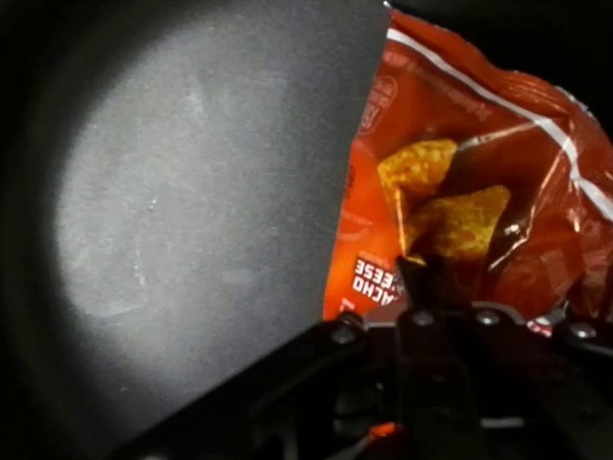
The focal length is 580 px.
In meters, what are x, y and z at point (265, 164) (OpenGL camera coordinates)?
(-0.015, 0.024, -0.211)

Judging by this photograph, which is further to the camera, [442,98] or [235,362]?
[235,362]

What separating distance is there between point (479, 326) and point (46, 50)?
0.502 ft

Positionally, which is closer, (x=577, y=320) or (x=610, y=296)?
(x=577, y=320)

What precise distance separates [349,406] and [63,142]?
0.146 m

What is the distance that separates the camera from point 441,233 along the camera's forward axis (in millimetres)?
164

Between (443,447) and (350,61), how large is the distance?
145mm

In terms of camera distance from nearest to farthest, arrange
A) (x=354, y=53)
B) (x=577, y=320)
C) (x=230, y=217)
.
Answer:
(x=577, y=320) < (x=354, y=53) < (x=230, y=217)

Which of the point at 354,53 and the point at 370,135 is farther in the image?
the point at 354,53

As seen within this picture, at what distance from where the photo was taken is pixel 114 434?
24.4cm

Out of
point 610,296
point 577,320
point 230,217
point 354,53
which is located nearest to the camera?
point 577,320

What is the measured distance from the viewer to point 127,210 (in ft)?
0.725

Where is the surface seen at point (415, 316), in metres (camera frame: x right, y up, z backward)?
(0.024, -0.019, -0.127)

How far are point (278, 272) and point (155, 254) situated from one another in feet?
0.161

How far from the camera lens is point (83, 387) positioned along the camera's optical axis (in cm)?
24.0

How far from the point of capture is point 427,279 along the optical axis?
150 mm

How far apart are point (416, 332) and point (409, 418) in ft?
0.110

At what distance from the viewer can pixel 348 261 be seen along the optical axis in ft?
0.582

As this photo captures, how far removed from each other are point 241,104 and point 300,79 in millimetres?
23

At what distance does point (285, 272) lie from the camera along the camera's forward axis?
8.79 inches

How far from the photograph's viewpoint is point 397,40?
0.169 m

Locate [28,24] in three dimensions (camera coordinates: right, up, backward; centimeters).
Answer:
(-8.1, 6.0, -17.1)

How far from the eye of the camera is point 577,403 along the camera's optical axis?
0.091 m
